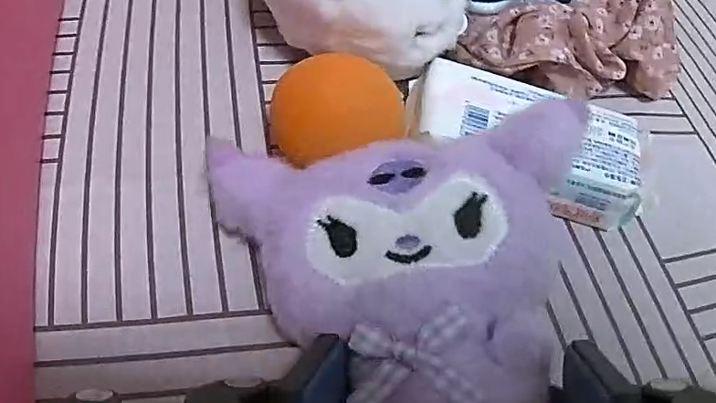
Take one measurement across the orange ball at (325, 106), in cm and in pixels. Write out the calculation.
Actual span ≈ 4.0 cm
Edges: (270, 123), (395, 85)
Apparent span = √((395 − 270)² + (123 − 85)²) = 131 px
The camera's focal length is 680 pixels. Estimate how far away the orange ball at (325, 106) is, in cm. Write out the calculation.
Depth = focal length × actual span / apparent span = 680 × 4.0 / 131 = 20.8 cm
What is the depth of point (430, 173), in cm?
17.7
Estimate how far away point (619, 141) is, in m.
0.234
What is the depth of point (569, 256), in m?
0.225
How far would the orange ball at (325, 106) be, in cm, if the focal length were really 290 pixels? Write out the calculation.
Depth = focal length × actual span / apparent span = 290 × 4.0 / 131 = 8.9 cm
